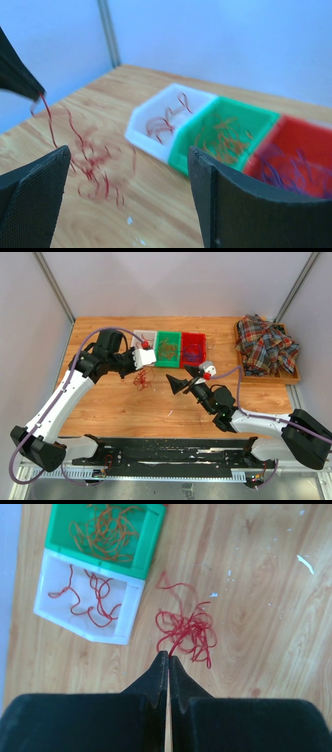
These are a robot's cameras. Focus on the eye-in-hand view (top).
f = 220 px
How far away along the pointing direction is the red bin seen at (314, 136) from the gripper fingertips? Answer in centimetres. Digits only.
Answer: 13.6
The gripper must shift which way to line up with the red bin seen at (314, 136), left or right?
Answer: right
